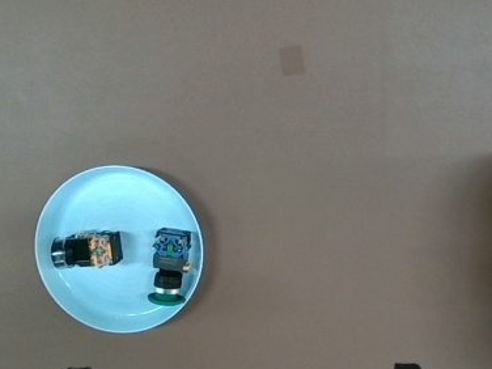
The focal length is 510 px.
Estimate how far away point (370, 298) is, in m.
0.552
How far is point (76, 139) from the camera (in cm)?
55.2
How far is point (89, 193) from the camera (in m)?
0.556
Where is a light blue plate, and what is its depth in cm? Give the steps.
Position in the image: (131, 200)
Opposite edges: (119, 166), (119, 331)
Apparent size = 331 - 166 = 165 px
Actual size ≈ 18.1 cm
Depth = focal length * actual size / apparent size = 510 * 18.1 / 165 = 55.9 cm
